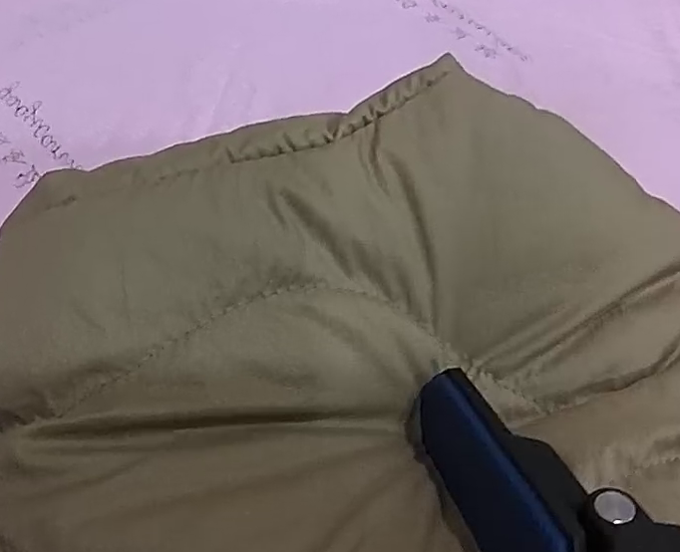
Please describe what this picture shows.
An olive-brown padded fabric item with stitched seams lies on a pinkish-purple cloth with dark stitched decoration, while a dark blue and black gripper finger extends over it from the lower right.
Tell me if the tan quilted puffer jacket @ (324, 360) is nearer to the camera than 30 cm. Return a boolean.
True
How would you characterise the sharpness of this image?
Somewhat soft, with limited fine detail
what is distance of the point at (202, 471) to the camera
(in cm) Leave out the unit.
9.8
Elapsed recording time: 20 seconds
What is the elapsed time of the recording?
20 seconds
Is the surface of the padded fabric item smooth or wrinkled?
Wrinkled and puckered
